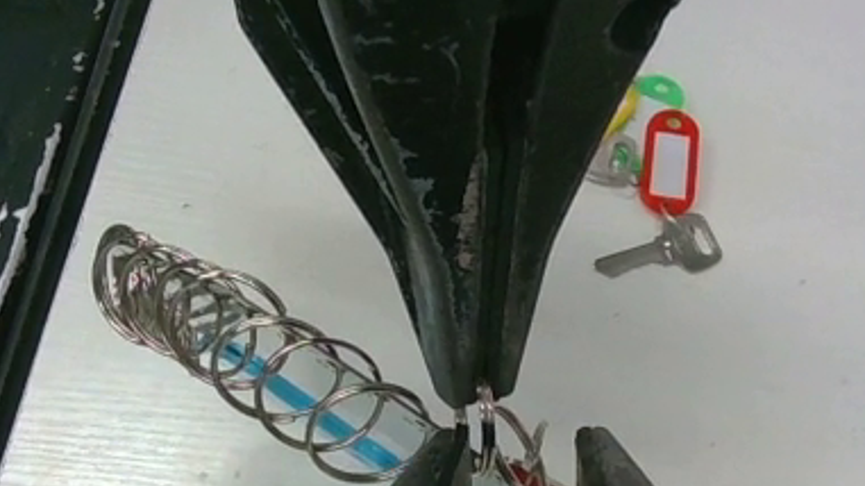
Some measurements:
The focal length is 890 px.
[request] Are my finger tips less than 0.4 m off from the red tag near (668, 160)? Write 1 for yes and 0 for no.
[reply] 1
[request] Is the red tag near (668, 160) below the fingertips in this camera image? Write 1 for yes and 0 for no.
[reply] 0
